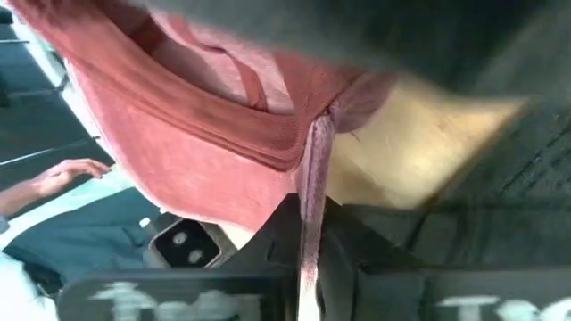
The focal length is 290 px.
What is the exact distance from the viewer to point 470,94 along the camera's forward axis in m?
0.095

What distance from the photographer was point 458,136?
0.382 feet

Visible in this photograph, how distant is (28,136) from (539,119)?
10.082ft

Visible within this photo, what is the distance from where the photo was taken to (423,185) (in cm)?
13.5

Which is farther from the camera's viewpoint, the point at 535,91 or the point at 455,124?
the point at 455,124

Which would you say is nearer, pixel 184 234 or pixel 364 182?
pixel 364 182

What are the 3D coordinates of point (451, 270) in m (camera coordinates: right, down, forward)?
(0.020, 0.013, 0.035)

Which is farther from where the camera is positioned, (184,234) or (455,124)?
(184,234)

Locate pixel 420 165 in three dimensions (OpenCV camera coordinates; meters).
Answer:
(0.062, 0.002, 0.132)

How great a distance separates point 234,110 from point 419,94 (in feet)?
0.264

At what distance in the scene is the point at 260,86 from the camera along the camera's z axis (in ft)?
0.422

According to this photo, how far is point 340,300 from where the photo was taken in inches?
2.77

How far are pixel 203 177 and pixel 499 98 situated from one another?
0.129 metres

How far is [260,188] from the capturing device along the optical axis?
14.1cm

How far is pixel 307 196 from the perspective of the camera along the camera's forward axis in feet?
0.289

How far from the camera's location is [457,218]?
12.8 cm
